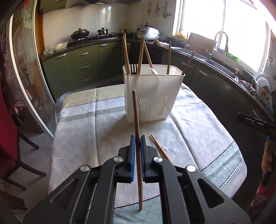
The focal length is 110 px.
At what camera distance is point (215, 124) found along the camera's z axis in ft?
1.061

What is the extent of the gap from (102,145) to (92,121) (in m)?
0.093

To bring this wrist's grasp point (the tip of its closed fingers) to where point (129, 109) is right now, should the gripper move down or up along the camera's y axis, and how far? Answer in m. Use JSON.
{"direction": "up", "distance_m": 0.045}

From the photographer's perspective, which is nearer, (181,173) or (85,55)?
(181,173)

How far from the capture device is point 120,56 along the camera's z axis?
1.633 metres

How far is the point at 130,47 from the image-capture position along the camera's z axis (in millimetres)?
1314

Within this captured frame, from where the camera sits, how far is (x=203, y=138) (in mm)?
285

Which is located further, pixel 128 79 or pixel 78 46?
pixel 78 46

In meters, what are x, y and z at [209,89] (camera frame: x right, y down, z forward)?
(0.617, -0.202, 0.745)

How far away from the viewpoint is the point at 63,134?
10.26 inches

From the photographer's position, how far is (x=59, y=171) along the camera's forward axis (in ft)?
0.598

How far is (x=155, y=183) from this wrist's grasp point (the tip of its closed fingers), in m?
0.144

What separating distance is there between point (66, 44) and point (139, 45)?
1.162m

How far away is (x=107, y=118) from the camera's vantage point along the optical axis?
0.320 m

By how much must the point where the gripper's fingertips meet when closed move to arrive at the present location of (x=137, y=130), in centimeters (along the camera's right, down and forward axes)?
(0.0, -1.3, 0.1)

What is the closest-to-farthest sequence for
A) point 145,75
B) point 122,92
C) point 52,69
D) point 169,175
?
point 169,175 → point 145,75 → point 122,92 → point 52,69

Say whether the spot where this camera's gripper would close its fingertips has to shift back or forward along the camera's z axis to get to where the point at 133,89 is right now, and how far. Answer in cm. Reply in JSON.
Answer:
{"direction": "forward", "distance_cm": 9.1}

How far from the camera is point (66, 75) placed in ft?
4.122

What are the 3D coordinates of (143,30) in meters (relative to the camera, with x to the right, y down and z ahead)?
(0.098, -1.178, 1.185)

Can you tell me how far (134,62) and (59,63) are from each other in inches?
43.16

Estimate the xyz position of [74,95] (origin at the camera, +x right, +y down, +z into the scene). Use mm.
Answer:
(-269, -75, 396)

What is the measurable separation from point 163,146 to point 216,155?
0.587 ft

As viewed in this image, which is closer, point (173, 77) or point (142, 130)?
point (173, 77)

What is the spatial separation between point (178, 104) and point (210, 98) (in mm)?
621

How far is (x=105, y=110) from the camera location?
34.5cm

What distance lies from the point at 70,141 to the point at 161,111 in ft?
0.901

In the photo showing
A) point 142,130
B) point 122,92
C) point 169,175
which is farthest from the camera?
point 122,92
